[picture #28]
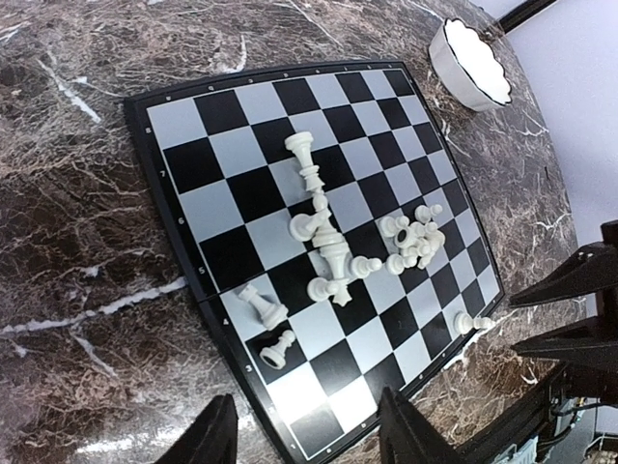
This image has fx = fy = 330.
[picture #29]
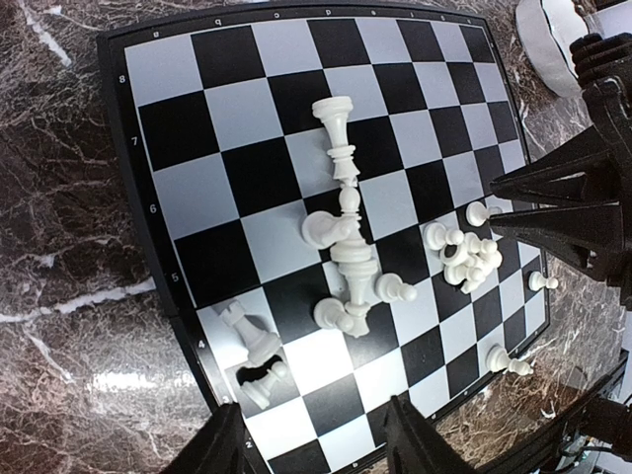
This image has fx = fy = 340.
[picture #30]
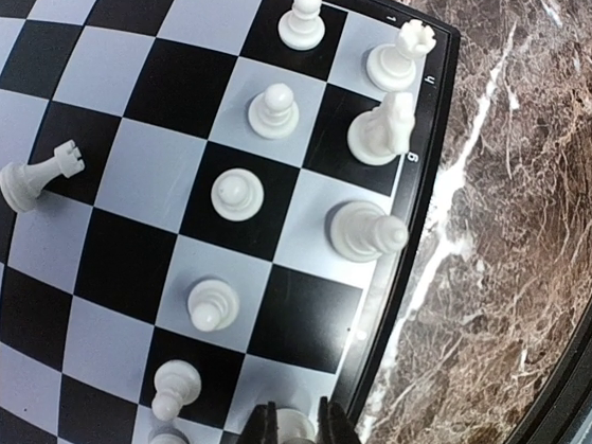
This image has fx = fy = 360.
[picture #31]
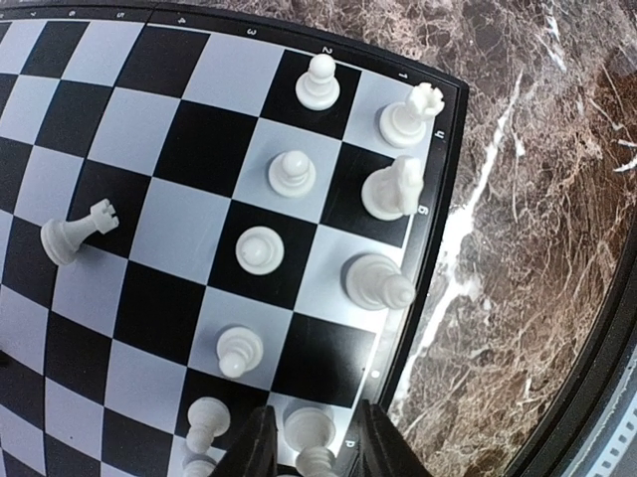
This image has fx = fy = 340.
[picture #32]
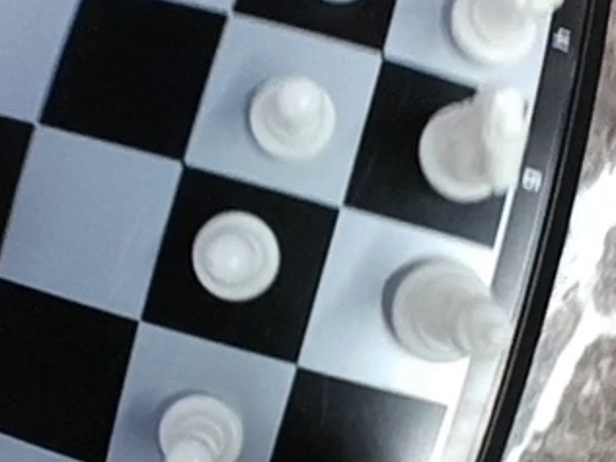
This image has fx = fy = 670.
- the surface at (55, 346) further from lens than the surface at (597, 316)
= no
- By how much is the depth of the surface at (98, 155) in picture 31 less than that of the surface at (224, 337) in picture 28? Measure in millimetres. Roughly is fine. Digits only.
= 72
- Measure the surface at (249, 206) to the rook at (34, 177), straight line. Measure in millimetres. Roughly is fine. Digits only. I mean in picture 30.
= 72
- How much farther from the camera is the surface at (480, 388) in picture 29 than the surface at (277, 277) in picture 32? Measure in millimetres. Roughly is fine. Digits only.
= 88
